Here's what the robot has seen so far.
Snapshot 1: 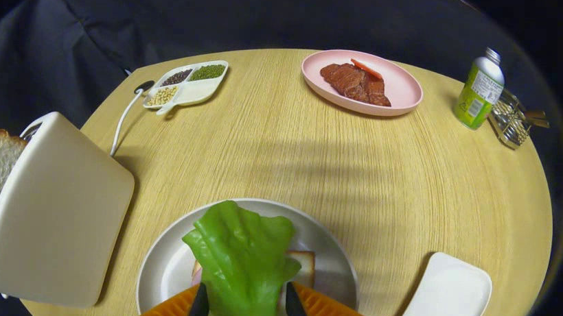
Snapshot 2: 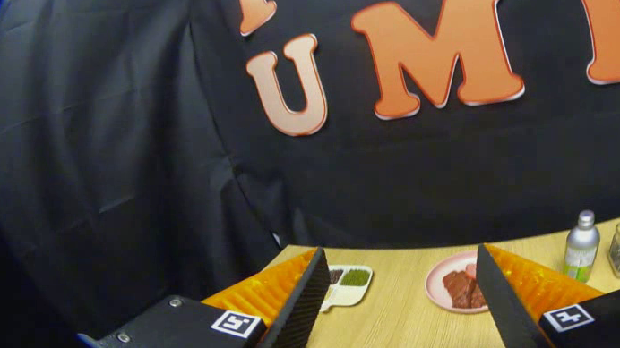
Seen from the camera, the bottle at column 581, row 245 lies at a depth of 11.5 inches.
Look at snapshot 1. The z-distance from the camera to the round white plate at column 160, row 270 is 6.7 inches.
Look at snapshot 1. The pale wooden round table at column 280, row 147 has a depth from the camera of 11.2 inches.
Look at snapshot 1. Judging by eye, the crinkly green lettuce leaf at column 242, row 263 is 4.9 inches from the camera.
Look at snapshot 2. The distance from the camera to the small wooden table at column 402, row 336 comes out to 17.8 inches.
